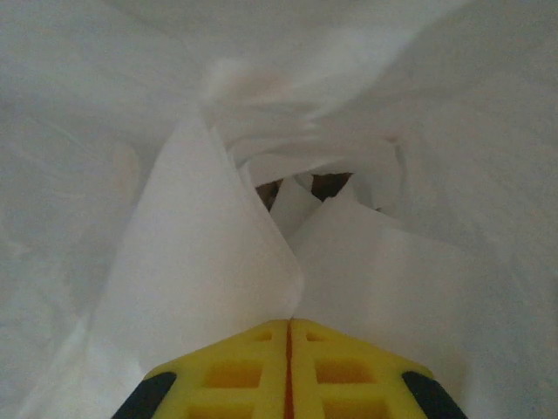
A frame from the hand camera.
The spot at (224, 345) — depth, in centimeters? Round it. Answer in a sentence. Seen from the camera, the spot at (224, 345) lies at a depth of 7 cm.
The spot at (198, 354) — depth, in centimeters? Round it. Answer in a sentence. Seen from the camera, the spot at (198, 354) lies at a depth of 7 cm.
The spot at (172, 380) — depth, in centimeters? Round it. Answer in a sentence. Seen from the camera, the spot at (172, 380) lies at a depth of 6 cm.
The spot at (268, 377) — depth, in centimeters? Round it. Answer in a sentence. Seen from the camera, the spot at (268, 377) lies at a depth of 6 cm.
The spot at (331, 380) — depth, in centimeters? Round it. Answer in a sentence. Seen from the camera, the spot at (331, 380) lies at a depth of 7 cm.
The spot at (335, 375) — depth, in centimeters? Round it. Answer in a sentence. Seen from the camera, the spot at (335, 375) lies at a depth of 7 cm.
